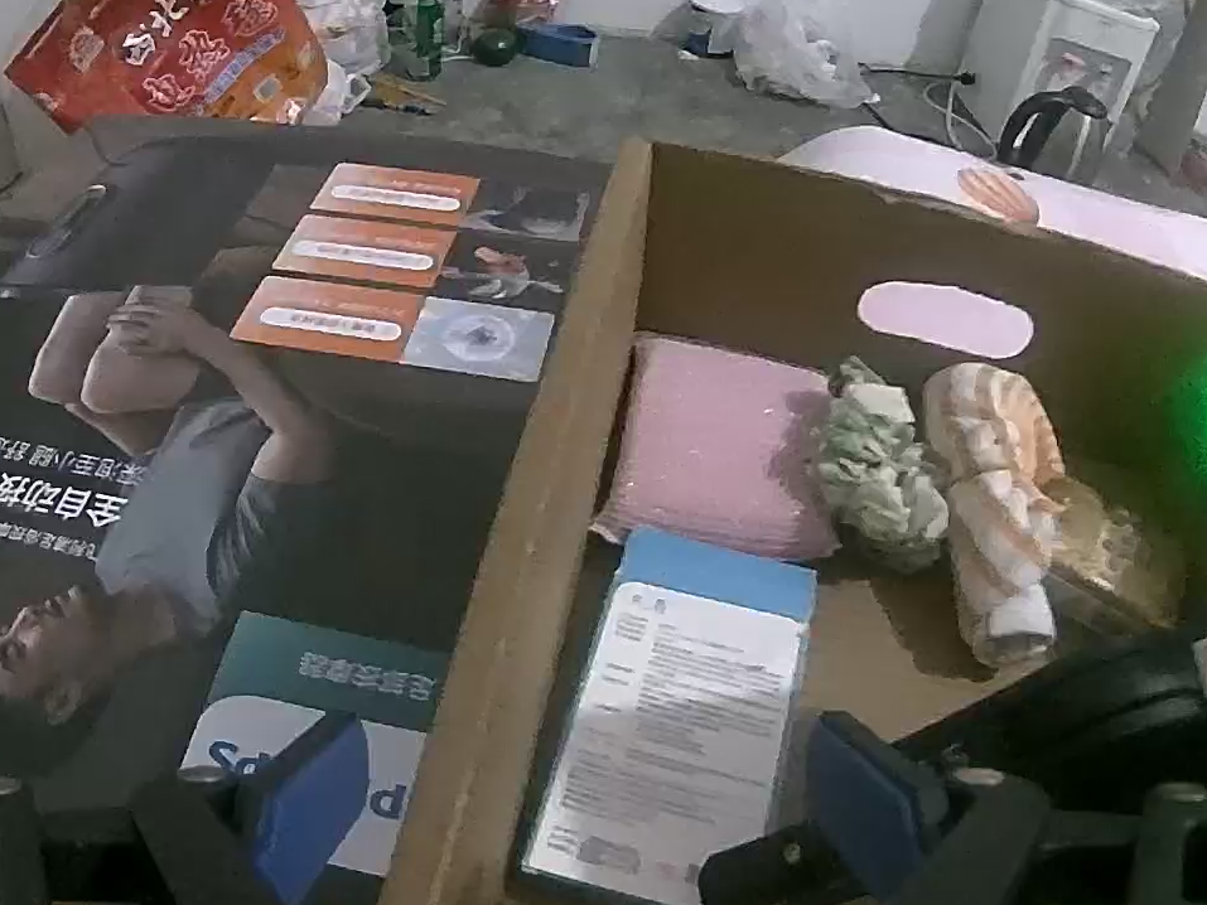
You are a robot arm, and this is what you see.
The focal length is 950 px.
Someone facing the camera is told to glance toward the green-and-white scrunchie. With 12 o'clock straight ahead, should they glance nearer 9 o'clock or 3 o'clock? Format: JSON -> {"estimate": "9 o'clock"}
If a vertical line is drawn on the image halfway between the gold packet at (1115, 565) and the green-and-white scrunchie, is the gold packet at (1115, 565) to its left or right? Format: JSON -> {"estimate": "right"}
